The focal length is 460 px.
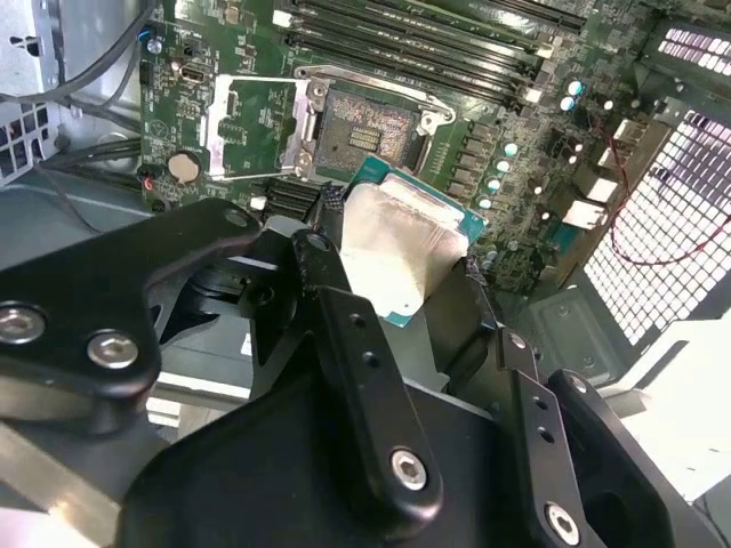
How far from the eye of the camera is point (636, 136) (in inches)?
10.76

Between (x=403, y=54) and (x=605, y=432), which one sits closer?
(x=605, y=432)

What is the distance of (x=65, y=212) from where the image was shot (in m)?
0.300

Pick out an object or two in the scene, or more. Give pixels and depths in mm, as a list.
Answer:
- cover [302,126]: 281 mm

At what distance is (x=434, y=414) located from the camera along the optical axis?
0.083 metres

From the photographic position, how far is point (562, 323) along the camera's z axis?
0.935 feet

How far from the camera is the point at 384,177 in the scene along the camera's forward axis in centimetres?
13.6

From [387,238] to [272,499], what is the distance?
0.098 metres

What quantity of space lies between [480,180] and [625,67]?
10.5 cm

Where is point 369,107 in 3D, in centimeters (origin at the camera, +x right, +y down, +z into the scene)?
(0.4, -10.2, 28.0)

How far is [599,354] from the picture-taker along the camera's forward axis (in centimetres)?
25.5

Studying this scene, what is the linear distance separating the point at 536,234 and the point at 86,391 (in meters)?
0.323

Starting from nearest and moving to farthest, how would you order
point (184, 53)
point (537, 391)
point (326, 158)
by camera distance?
1. point (537, 391)
2. point (184, 53)
3. point (326, 158)

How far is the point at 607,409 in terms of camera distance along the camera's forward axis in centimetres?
10.5

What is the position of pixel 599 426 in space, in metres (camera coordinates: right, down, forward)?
(0.052, 0.034, 0.099)

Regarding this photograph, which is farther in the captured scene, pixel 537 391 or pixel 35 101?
pixel 35 101

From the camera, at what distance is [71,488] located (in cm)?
5.5

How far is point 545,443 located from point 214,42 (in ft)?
0.897
